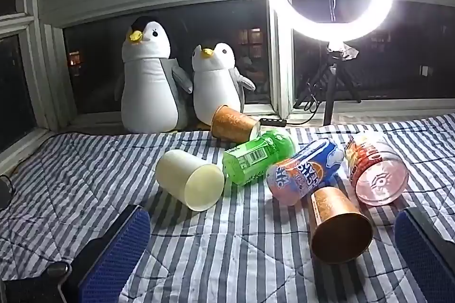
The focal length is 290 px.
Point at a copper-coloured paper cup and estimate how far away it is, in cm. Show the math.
Pixel: (231, 125)
Opposite edges: (228, 140), (241, 113)
Size in pixels = √((241 - 228)² + (140 - 113)²) = 30 px
Real size ≈ 6.1 cm
Distance from the camera = focal length × real size / size in pixels = 290 × 6.1 / 30 = 59.0 cm
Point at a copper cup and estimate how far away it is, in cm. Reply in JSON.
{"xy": [339, 230], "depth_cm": 34.4}
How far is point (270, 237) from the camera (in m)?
0.37
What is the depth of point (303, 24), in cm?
62.7
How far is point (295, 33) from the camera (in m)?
0.73
